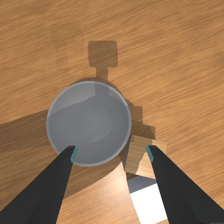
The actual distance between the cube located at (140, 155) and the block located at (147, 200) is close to 5 cm.
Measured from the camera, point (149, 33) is 21 cm away.
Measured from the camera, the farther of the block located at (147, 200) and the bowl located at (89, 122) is the bowl.
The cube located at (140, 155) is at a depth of 14 cm.
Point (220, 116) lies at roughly 19 cm from the camera.
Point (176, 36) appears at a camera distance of 21 cm.
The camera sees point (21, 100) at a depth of 20 cm.
